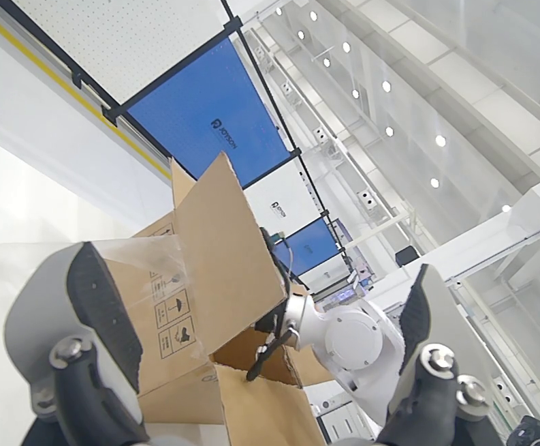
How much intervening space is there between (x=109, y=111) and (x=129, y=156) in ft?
1.23

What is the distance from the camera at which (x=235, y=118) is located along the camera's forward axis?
9.779 ft

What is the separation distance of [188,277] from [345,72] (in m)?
11.95

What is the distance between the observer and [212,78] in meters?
2.59

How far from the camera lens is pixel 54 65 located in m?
2.10

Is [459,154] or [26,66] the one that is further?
[459,154]

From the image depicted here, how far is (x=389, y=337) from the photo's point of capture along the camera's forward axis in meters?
0.40

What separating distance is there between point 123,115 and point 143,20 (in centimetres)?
70.3

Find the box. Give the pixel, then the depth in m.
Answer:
(200, 329), 0.353 m

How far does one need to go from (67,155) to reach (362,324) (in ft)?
6.06

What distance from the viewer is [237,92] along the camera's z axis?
2774mm

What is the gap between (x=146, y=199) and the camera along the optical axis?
7.727ft

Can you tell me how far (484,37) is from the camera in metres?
8.25

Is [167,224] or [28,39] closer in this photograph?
[167,224]

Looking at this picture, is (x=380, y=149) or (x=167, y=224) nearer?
(x=167, y=224)

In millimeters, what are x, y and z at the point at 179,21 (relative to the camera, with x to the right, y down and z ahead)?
(-602, -1332, 2207)

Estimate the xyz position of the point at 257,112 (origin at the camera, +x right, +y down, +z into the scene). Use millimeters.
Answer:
(-115, -993, 3010)

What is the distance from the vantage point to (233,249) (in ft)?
1.19
